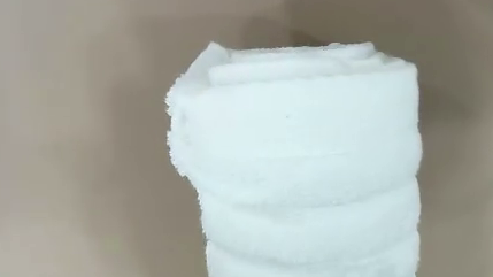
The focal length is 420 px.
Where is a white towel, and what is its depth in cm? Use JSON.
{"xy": [306, 248], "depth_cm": 12.3}
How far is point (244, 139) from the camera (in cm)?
11.3
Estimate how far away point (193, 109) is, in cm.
11.4
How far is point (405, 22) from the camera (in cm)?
17.1
